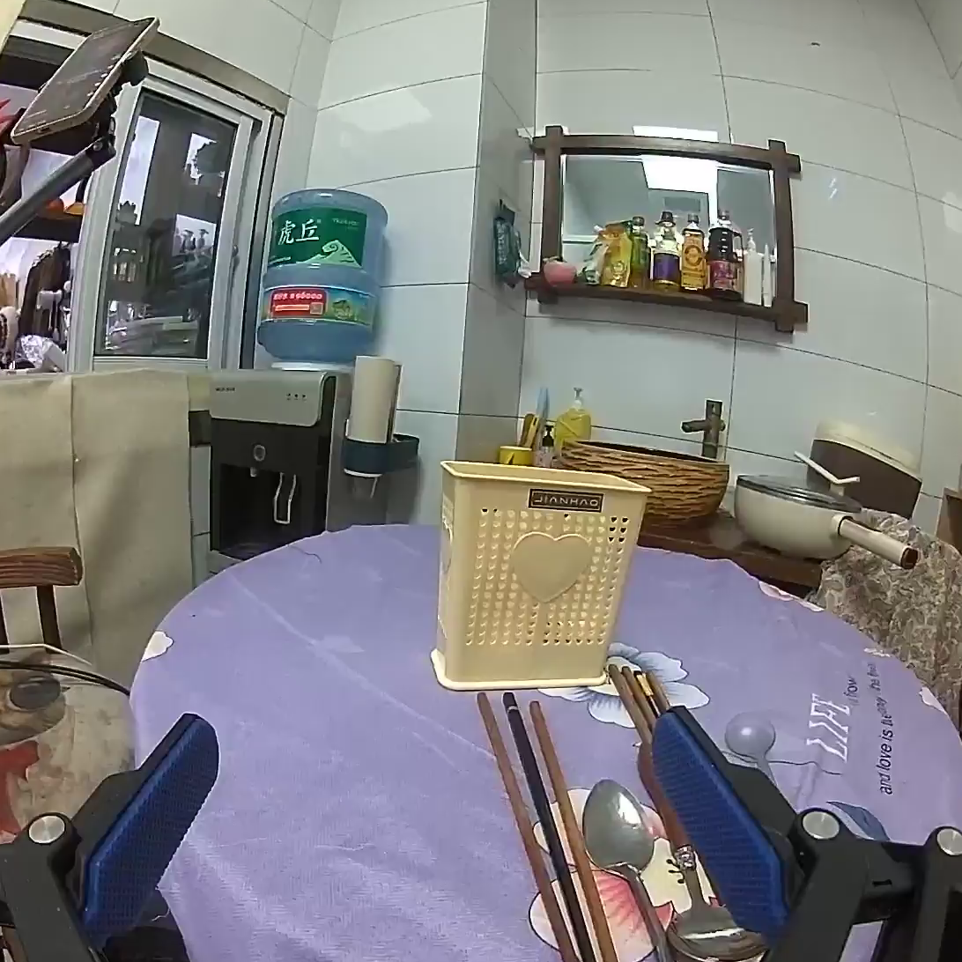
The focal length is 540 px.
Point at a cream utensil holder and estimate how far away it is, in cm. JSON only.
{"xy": [536, 544], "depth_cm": 35.8}
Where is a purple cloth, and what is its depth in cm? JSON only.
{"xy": [351, 886], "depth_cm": 20.4}
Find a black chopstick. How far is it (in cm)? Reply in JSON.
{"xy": [513, 707], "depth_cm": 35.3}
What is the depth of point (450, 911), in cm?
19.5
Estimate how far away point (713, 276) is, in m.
1.08
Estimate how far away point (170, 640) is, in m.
0.41
